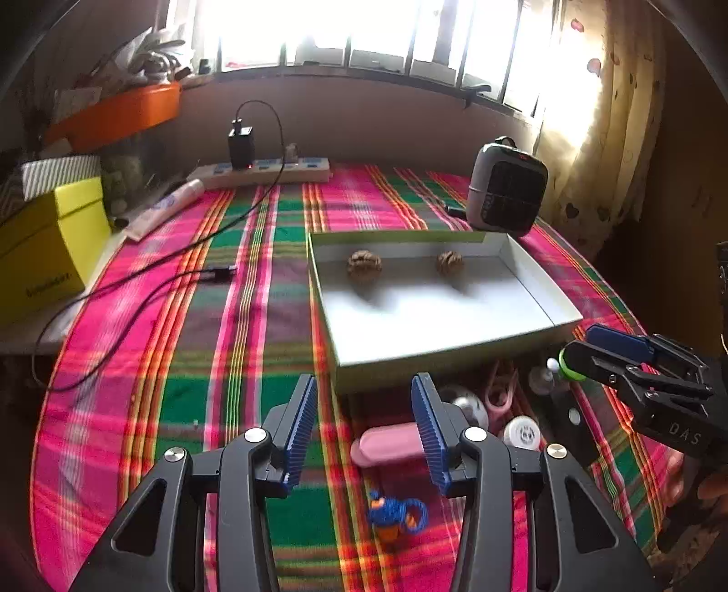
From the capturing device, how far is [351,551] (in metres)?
0.108

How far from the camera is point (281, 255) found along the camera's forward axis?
0.901 feet

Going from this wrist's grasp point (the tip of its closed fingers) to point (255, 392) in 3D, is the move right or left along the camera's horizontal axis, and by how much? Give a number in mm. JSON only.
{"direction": "left", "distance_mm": 72}

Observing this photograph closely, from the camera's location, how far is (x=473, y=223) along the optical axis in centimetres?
37.3

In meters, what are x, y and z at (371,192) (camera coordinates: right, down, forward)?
(0.012, -0.190, 0.427)

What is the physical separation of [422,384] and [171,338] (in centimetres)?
19.6

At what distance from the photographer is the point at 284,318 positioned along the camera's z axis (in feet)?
0.714

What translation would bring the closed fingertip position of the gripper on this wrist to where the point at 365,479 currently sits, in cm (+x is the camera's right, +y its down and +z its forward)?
(0.1, 6.2, 1.0)

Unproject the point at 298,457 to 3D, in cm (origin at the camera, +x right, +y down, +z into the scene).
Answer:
(-2.1, 4.6, 7.8)

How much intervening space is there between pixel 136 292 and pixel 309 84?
518 mm

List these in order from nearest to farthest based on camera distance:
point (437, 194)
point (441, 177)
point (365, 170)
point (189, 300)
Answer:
point (189, 300), point (437, 194), point (365, 170), point (441, 177)

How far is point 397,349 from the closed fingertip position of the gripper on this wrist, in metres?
0.082

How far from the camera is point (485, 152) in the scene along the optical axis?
0.309 m

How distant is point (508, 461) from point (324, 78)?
65.7 centimetres

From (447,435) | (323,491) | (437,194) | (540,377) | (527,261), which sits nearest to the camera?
(447,435)

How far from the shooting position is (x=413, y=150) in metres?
0.581

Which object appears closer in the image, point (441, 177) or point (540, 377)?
point (540, 377)

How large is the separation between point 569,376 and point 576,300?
184mm

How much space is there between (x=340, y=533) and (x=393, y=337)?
0.145 m

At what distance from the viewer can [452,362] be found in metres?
0.182

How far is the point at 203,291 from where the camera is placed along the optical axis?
0.228m

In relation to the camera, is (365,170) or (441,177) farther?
(441,177)

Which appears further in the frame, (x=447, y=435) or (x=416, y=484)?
(x=416, y=484)

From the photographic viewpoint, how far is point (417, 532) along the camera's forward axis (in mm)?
118

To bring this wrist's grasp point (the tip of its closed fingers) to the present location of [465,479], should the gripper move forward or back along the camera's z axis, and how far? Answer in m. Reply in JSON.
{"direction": "back", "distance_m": 0.067}

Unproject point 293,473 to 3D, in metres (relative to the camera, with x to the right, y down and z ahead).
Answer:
(-0.021, 0.049, 0.072)
